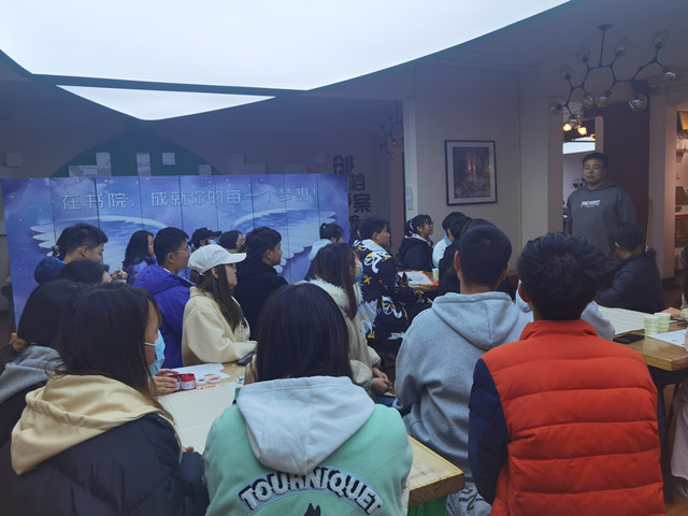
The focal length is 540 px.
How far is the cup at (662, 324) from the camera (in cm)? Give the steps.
Edge pixels: (662, 311), (662, 333)
True size ≈ 10.0 cm
Apparent size = 333 − 311 = 22 px
Depth = focal length × true size / apparent size = 540 × 10.0 / 22 = 245.5 cm
